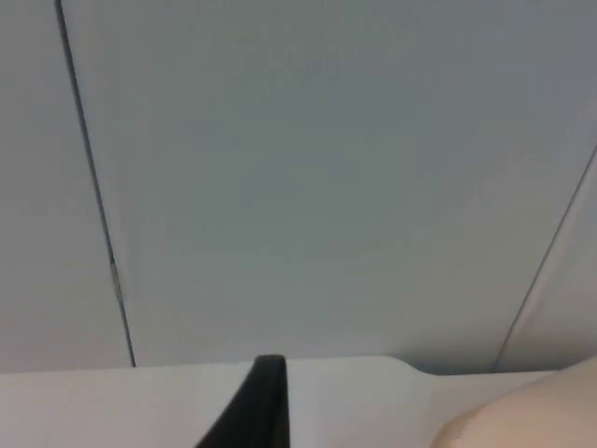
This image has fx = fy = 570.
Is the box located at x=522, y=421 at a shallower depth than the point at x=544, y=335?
yes
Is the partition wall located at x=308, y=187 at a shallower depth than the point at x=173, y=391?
yes
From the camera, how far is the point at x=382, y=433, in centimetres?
around 55.1 cm
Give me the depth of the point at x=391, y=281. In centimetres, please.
around 54.3 cm
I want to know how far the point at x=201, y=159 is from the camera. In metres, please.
around 0.425 m
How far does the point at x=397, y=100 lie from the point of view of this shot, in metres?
around 0.407 m
